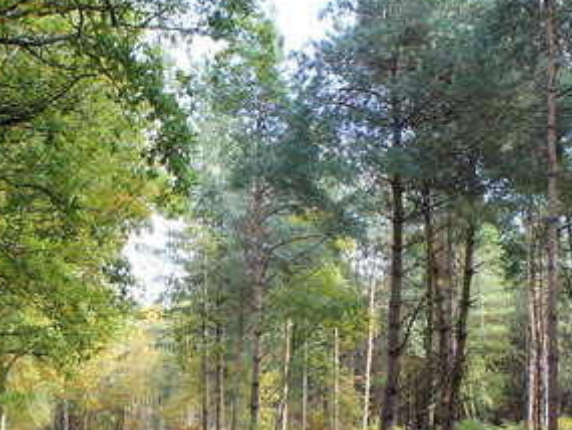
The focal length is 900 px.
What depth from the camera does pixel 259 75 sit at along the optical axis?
10.7 meters

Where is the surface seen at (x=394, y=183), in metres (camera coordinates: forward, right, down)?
(18.93, 2.05, -0.57)

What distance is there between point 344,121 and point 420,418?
1829 cm

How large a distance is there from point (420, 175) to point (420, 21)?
297cm

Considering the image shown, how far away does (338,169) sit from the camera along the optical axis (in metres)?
19.3

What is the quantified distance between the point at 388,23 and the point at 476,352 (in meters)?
27.2

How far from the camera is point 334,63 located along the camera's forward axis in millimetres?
19023

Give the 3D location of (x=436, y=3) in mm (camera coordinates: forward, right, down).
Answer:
(18484, 2685, -3918)

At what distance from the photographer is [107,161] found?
1663 cm

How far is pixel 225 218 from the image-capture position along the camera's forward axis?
27969mm

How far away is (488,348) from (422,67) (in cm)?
2927

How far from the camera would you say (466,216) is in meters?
18.6

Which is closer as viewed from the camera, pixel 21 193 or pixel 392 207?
pixel 21 193

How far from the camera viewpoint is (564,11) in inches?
609

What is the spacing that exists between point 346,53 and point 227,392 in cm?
2881

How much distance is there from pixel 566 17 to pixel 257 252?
37.7 ft

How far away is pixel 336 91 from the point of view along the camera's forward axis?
19.2 m

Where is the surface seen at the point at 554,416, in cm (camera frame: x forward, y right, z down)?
(1401, 384, 299)

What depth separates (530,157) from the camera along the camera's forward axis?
58.7 ft

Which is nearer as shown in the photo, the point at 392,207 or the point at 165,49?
the point at 165,49
